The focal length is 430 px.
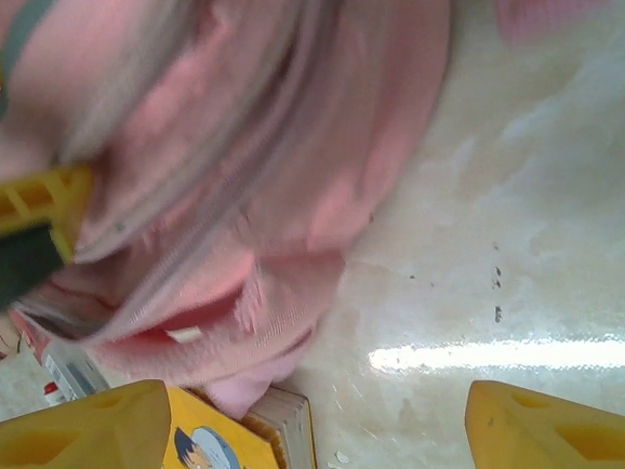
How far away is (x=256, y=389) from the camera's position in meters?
0.21

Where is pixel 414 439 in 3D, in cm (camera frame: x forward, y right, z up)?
(18.6, 4.5, -9.1)

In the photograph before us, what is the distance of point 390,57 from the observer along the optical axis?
0.14 meters

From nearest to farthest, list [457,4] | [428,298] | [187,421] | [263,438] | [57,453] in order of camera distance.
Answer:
1. [57,453]
2. [457,4]
3. [428,298]
4. [263,438]
5. [187,421]

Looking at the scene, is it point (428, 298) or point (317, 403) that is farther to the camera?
point (317, 403)

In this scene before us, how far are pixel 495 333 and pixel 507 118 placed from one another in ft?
0.25

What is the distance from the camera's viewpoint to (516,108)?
0.424 feet

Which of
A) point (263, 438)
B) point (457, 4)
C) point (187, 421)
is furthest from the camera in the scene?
point (187, 421)

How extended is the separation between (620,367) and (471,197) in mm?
71

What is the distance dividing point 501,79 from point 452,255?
6.1cm

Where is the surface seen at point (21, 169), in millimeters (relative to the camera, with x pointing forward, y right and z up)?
(180, -124, 28)

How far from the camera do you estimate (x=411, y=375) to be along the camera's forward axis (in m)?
0.18

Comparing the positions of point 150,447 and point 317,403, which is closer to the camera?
point 150,447

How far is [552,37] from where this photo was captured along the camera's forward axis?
0.391 ft

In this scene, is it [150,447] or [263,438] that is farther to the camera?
[263,438]

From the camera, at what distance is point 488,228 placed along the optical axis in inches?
5.65

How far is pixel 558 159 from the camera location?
0.13 meters

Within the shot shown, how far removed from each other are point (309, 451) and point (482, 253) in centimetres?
14.5

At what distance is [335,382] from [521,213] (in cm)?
11.8

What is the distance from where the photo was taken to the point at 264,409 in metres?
0.22

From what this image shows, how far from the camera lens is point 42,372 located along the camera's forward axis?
445 mm

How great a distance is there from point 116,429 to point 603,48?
5.71 inches

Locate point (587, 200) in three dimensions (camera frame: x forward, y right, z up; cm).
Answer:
(12.5, 8.2, 1.0)
